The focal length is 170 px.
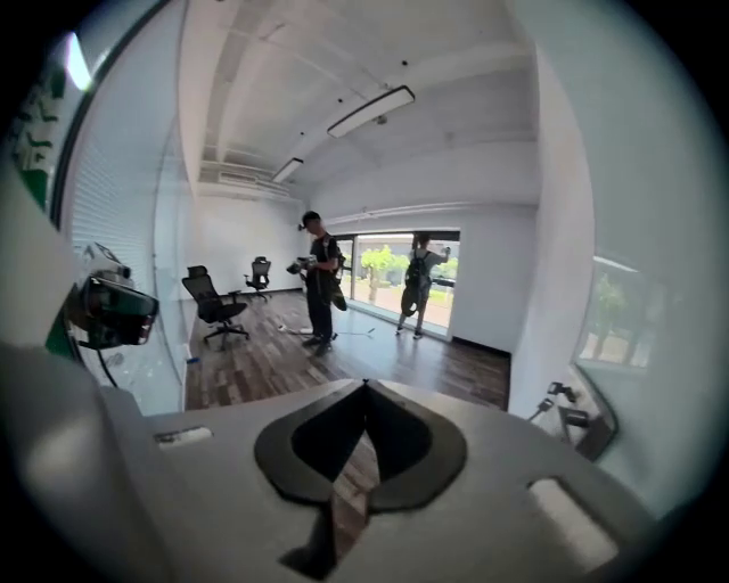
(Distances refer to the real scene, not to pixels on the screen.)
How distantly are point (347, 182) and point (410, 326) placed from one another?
342.1cm

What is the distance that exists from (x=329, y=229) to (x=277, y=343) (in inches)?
129.08

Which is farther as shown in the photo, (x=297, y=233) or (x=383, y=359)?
(x=297, y=233)

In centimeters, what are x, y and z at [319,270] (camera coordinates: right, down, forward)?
(-53.8, -23.5, 188.7)

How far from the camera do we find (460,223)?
7.380ft

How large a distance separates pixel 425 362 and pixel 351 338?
108.6 centimetres

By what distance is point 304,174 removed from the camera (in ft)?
11.766

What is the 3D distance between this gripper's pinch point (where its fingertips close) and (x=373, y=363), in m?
1.951

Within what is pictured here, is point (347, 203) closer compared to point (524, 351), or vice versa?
point (524, 351)

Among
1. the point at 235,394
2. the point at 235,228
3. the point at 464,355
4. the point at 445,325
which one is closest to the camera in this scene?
the point at 235,394

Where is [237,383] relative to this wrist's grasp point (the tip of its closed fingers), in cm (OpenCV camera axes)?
(-120.1, 80.1, 116.6)

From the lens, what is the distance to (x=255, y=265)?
3569 mm

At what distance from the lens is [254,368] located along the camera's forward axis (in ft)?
5.021

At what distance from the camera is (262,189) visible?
10.702 feet

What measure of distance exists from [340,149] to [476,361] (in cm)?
404.0

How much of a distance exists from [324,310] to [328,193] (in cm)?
356.5

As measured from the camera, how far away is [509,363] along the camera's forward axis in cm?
177.2

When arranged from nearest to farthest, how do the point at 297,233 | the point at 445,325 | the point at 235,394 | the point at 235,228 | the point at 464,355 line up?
the point at 235,394 → the point at 464,355 → the point at 445,325 → the point at 235,228 → the point at 297,233

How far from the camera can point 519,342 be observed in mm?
1589

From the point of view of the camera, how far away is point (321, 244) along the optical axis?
6.013 ft

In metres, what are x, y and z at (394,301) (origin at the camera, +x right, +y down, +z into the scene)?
(0.551, 0.199, 3.483)

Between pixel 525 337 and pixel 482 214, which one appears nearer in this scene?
pixel 525 337

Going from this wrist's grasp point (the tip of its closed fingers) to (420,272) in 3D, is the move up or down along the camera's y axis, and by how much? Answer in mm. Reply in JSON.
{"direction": "up", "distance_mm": 316}

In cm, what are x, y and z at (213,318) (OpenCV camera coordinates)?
(-191.9, 33.5, 172.5)

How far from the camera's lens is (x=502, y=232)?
6.028 feet

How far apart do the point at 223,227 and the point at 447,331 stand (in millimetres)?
5290

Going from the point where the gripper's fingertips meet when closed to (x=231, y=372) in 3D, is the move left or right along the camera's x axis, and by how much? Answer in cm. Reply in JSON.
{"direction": "left", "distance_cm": 135.7}
